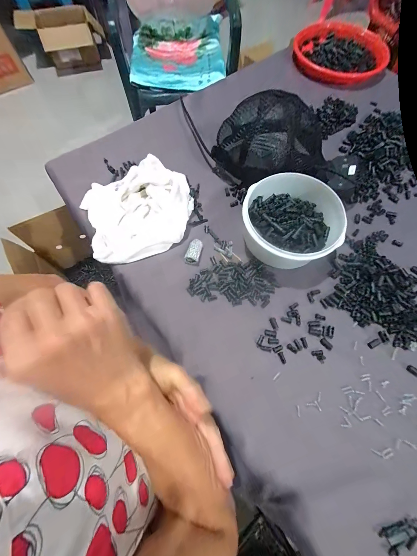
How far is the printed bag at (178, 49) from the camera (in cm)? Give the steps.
Edge pixels: (129, 65), (225, 66)
True size ≈ 38.1 cm
Size in the image = √((225 − 129)² + (66 − 65)²) = 96 px
Focal length ≈ 220 px
Distance = focal length × true size ÷ size in the image = 220 × 38.1 ÷ 96 = 87.3 cm
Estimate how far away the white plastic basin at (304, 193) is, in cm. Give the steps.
Edge pixels: (242, 220), (347, 220)
True size ≈ 18.4 cm
Size in the image = 347 − 242 = 105 px
Distance = focal length × true size ÷ size in the image = 220 × 18.4 ÷ 105 = 38.6 cm
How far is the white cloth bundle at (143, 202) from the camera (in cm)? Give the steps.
Edge pixels: (89, 222), (190, 189)
True size ≈ 19.7 cm
Size in the image = √((190 − 89)² + (222 − 189)²) = 106 px
Distance = focal length × true size ÷ size in the image = 220 × 19.7 ÷ 106 = 40.9 cm
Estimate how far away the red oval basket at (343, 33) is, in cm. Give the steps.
Edge pixels: (292, 46), (390, 60)
True size ≈ 26.1 cm
Size in the image = √((390 − 292)² + (60 − 46)²) = 99 px
Distance = focal length × true size ÷ size in the image = 220 × 26.1 ÷ 99 = 58.0 cm
